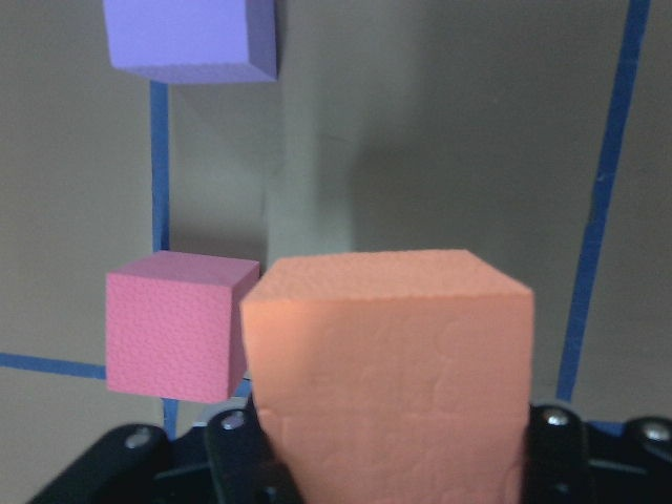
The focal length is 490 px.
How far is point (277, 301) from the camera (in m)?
0.099
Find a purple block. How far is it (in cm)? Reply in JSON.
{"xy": [164, 41], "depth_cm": 19.7}
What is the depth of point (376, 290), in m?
0.108
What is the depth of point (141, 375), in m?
0.236
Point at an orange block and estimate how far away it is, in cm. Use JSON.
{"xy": [391, 357], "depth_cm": 10.1}
